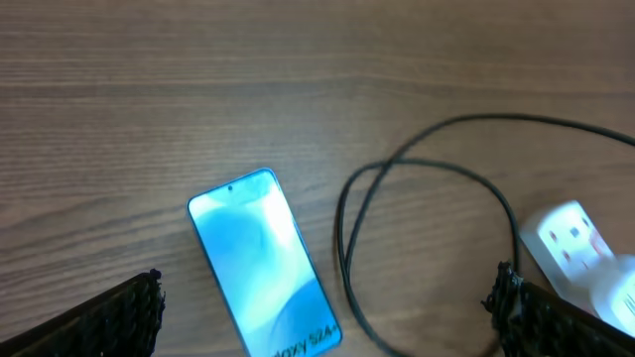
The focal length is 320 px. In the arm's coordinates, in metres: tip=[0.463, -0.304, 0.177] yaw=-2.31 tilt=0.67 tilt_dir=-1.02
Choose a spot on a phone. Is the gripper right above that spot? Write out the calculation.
Phone: at (254, 248)
Where the gripper would land: (269, 258)
Offset right in the image ~ -0.013 m
Offset up in the image ~ 0.008 m
Image right, in the arm's axes = (cos(yaw), sin(yaw)) = (cos(-2.31), sin(-2.31)) = (-0.674, -0.739)
Image up, in the arm's axes = (-sin(yaw), cos(yaw)) = (0.739, -0.674)
Move = offset right * image right + offset up * image up = -0.013 * (-0.674, -0.739) + 0.008 * (0.739, -0.674) = (0.015, 0.004) m
Goal = tip + move = (0.463, -0.304) + (0.015, 0.004) = (0.478, -0.300) m
Distance to move = sqrt(0.015**2 + 0.004**2) = 0.016 m
Lined up (within 0.02 m)? 0.016 < 0.02, so yes
